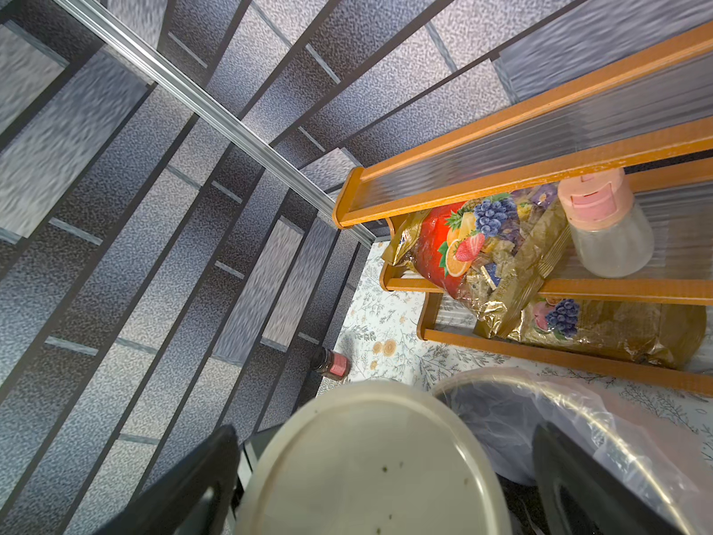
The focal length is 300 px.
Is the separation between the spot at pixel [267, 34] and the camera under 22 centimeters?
no

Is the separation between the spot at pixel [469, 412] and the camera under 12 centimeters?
no

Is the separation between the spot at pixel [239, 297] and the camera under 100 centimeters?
yes

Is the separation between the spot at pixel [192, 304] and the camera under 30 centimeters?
no

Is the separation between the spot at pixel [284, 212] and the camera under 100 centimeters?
yes

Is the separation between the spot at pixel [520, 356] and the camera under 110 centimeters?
yes

